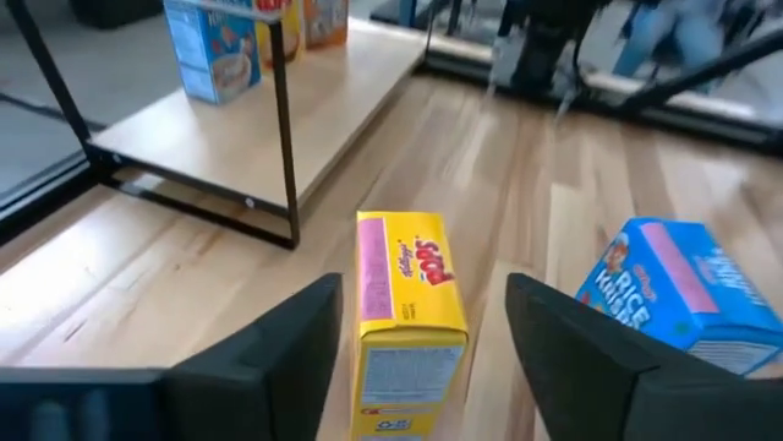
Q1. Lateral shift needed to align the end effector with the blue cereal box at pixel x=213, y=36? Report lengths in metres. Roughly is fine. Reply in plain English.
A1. 0.18 m left or so.

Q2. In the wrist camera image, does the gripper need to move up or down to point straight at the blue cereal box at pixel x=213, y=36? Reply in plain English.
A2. Up, in its own frame.

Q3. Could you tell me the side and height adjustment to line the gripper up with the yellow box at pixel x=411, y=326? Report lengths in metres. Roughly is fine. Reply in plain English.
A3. The offset is 0.00 m left and 0.03 m down.

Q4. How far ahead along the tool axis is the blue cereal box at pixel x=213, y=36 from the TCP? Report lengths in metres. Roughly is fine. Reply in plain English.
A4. Close to 0.30 m.

